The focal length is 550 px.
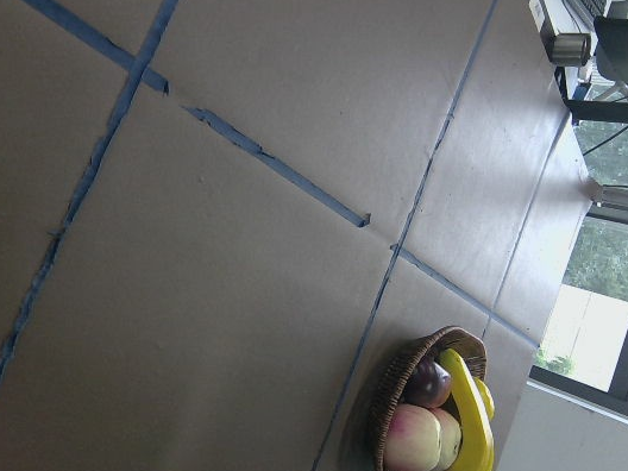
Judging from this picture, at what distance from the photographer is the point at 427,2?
22.36 inches

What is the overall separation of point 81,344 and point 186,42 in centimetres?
20.5

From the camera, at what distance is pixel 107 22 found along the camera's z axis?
1.014 feet

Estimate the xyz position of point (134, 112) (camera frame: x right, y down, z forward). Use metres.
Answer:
(-0.111, -0.076, 0.337)

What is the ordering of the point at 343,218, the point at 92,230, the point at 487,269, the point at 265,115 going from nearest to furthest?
the point at 92,230
the point at 265,115
the point at 343,218
the point at 487,269

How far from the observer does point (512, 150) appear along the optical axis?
85.2 centimetres

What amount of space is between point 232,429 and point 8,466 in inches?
7.73

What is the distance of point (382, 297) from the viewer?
0.643 metres

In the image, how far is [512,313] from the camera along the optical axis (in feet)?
3.446

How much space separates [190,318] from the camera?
0.415 metres

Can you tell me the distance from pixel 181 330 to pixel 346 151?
226 millimetres

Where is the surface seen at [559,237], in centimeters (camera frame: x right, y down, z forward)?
(51.8, 0.4, 118.8)

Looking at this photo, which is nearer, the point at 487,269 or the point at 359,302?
the point at 359,302

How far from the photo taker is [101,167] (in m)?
0.328

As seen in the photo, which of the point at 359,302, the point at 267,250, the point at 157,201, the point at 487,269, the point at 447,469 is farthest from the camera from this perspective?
the point at 487,269

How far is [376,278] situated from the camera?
2.034 ft

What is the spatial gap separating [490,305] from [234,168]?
65.9 centimetres

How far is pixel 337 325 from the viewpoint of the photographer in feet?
1.904

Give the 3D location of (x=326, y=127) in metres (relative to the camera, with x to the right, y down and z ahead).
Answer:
(0.011, -0.095, 0.488)

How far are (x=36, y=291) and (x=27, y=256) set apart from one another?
0.023m

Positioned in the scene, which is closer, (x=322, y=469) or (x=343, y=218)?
(x=343, y=218)

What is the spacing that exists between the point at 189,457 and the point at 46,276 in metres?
0.213
